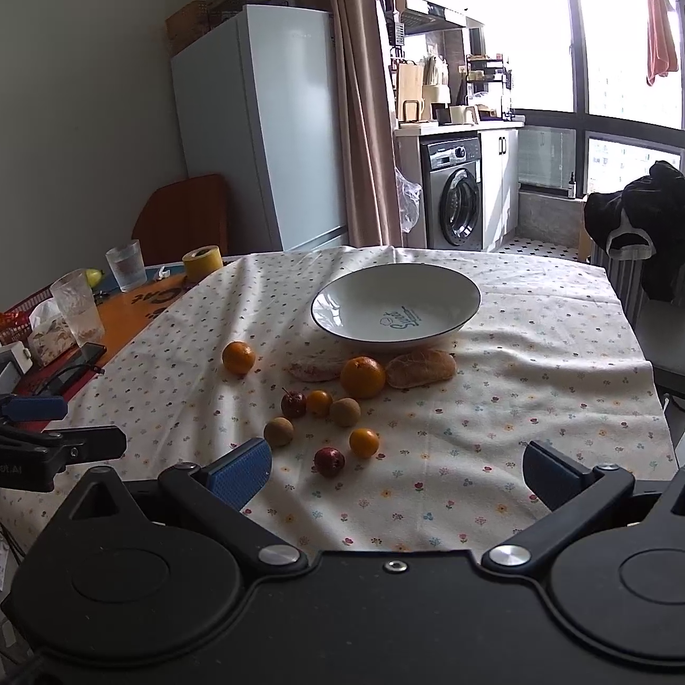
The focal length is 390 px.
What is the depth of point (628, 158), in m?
2.186
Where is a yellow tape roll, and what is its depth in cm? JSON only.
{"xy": [201, 262], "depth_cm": 69.0}
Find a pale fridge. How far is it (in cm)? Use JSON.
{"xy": [256, 84], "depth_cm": 93.2}
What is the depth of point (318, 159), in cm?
123.9
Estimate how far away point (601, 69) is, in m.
1.901
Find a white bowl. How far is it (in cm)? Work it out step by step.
Location: (391, 307)
Edge pixels: (314, 320), (479, 293)
Size in the image = sqrt((479 - 314)^2 + (320 - 293)^2) = 167 px
Real size: about 20.3 cm
Depth = focal length * real size / size in the image = 390 * 20.3 / 167 = 47.4 cm
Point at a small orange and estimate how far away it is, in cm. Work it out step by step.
Location: (362, 377)
Edge pixels: (340, 378), (385, 378)
Size in the image = 385 - 340 = 45 px
Real size: about 4.4 cm
Depth = focal length * real size / size in the image = 390 * 4.4 / 45 = 38.1 cm
